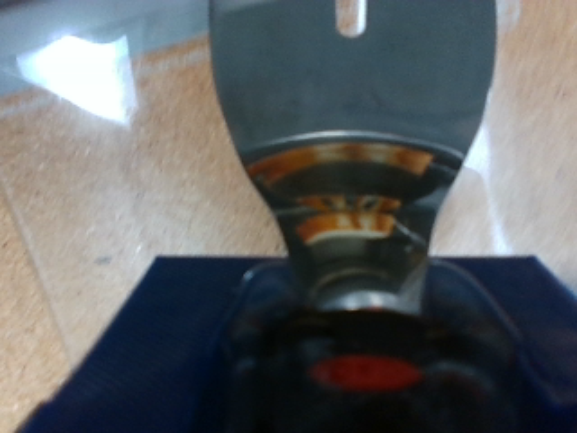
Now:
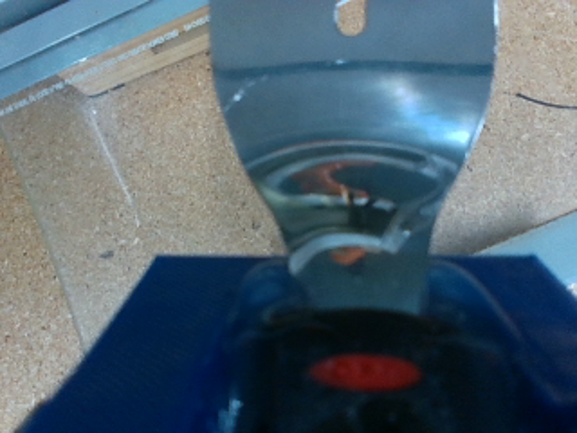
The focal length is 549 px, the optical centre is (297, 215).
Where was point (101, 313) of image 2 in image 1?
[95, 323]
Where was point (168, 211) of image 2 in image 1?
[178, 220]
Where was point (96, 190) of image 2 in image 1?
[92, 183]
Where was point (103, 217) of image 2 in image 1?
[100, 216]
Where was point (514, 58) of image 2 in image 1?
out of view
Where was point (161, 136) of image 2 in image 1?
[175, 128]
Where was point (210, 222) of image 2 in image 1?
[226, 240]
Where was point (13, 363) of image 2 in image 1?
out of view
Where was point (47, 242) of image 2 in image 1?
[32, 236]
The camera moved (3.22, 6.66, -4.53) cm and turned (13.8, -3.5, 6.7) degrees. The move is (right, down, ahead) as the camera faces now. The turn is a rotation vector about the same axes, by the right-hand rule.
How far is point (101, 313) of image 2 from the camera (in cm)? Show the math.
Same point in image 1: (95, 323)
Lens distortion: small
Without the rotation = (95, 323) rotated by (-13.8, 3.5, -6.7) degrees = (140, 489)
Shift in y = 489 − 313 = 176 px
Pixels from centre = 489 − 215 = 274 px
Depth = (focal length × move down − pixels from centre × move ahead) ÷ shift = (549 × 6.66 − 274 × (-4.53)) ÷ 176 = (3656.34 − (-1241.22)) ÷ 176 = 4897.56 ÷ 176 = 27.8 cm
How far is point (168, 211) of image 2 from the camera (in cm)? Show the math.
Same point in image 1: (178, 220)
Lens distortion: small
Without the rotation = (178, 220) rotated by (-13.8, 3.5, -6.7) degrees = (219, 367)
Shift in y = 367 − 211 = 156 px
Pixels from centre = 367 − 215 = 152 px
Depth = (focal length × move down − pixels from centre × move ahead) ÷ shift = (549 × 6.66 − 152 × (-4.53)) ÷ 156 = (3656.34 − (-688.56)) ÷ 156 = 4344.9 ÷ 156 = 27.9 cm
